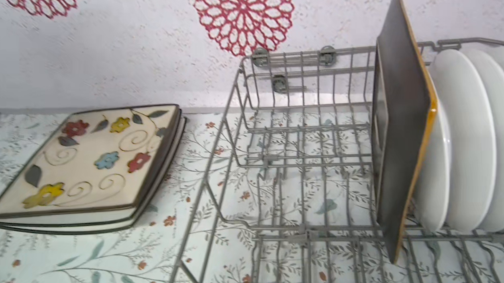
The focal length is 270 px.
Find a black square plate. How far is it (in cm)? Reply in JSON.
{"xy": [398, 128], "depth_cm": 19.8}
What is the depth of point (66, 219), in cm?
35.2
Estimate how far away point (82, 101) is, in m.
0.624
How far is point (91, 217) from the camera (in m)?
0.347
